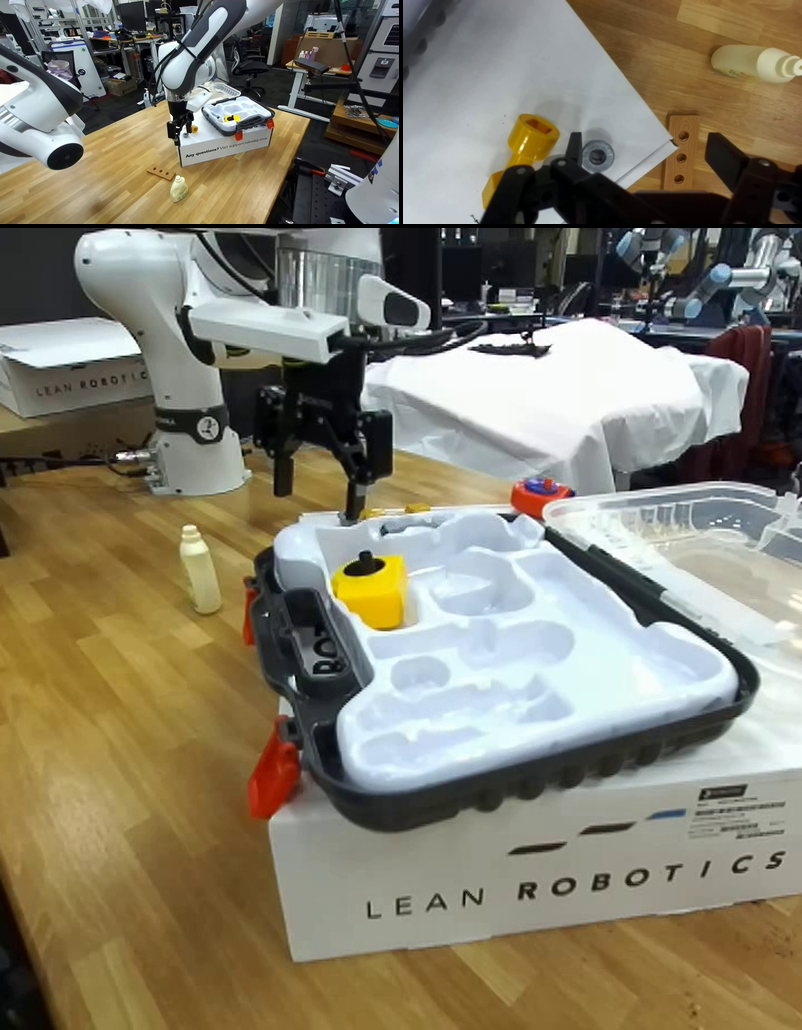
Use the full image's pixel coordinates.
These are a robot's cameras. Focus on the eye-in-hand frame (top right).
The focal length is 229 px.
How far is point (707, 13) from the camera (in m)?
0.266
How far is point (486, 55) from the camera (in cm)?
15.1
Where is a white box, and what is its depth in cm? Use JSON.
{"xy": [543, 65], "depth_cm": 15.6}
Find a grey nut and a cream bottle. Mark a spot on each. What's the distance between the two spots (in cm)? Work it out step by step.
Grey nut: at (609, 156), depth ~ 16.6 cm
Cream bottle: at (749, 63), depth ~ 22.1 cm
Difference across the image ~ 15.8 cm
Depth difference = 22.1 - 16.6 = 5.5 cm
Total distance = sqrt(difference across the image**2 + depth difference**2) = sqrt(15.8**2 + 5.5**2) = 16.7 cm
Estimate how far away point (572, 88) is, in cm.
16.2
